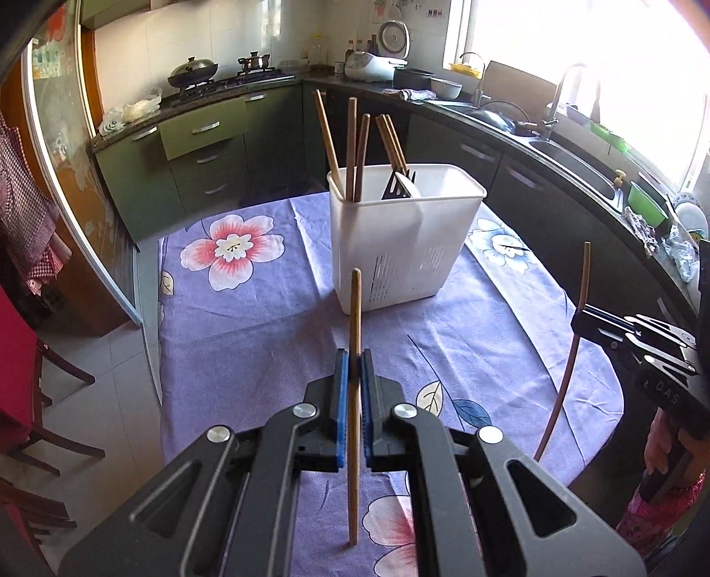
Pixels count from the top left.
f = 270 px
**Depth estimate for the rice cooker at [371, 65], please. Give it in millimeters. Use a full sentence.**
The image puts the rice cooker at [371, 65] at a depth of 1024 millimeters.

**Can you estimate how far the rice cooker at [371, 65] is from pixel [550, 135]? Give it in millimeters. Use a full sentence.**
The Euclidean distance from pixel [550, 135] to the rice cooker at [371, 65] measures 912 millimeters.

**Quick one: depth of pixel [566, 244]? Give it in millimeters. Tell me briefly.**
The camera sees pixel [566, 244] at a depth of 605 millimeters.

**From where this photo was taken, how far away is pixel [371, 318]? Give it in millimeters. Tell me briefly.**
Pixel [371, 318] lies at roughly 320 millimeters from the camera.

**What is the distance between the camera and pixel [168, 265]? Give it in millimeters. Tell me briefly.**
The depth of pixel [168, 265] is 357 millimeters.

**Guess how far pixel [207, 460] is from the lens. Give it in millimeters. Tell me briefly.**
The distance between the lens and pixel [207, 460] is 54 millimeters.

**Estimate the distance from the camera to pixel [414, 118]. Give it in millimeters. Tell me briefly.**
The distance from the camera to pixel [414, 118] is 856 millimeters.

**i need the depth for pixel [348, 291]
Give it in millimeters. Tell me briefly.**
Looking through the camera, pixel [348, 291] is about 285 millimeters away.

